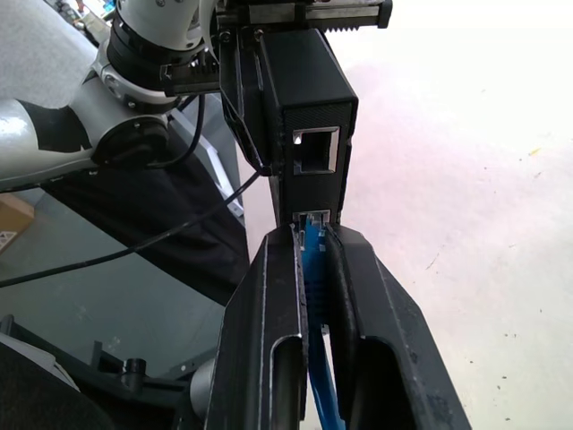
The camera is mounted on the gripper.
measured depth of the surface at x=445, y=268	21.7 cm.
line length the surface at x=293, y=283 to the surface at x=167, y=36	21.0 cm.
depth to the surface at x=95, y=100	25.3 cm.
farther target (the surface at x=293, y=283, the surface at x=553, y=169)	The surface at x=553, y=169.
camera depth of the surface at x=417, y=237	23.9 cm.
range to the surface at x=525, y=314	18.1 cm.
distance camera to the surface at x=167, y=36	21.9 cm.
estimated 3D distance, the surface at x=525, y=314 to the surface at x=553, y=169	9.2 cm.
